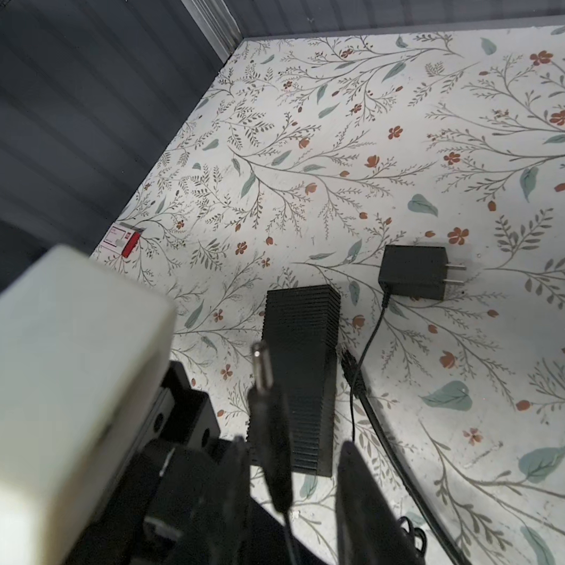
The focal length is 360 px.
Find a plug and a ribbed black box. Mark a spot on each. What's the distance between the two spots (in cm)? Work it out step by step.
Plug: at (412, 269), depth ≈ 28.8 cm
Ribbed black box: at (302, 311), depth ≈ 32.1 cm
Difference in the image plane ≈ 9.5 cm
Depth difference = 32.1 − 28.8 = 3.3 cm
Distance = √(difference in the image plane² + depth difference²) = √(9.5² + 3.3²) = 10.1 cm
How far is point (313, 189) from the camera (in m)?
0.415
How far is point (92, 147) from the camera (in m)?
0.608
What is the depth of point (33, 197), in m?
0.563
